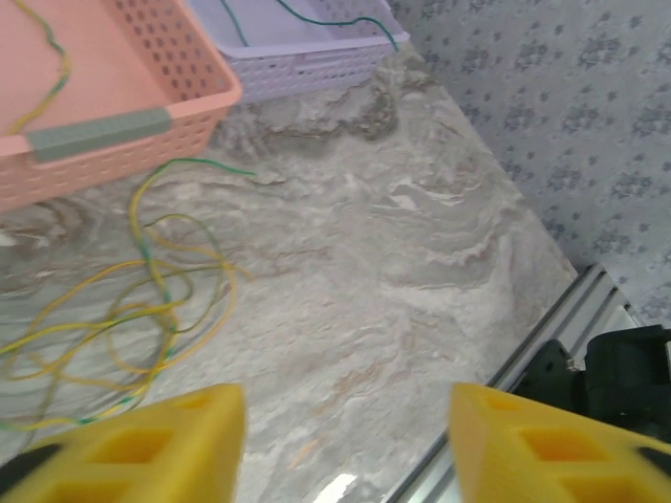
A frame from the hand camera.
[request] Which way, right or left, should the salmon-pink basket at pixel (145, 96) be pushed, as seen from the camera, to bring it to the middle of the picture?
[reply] Right
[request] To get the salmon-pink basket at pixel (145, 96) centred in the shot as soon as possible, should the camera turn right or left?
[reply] Left
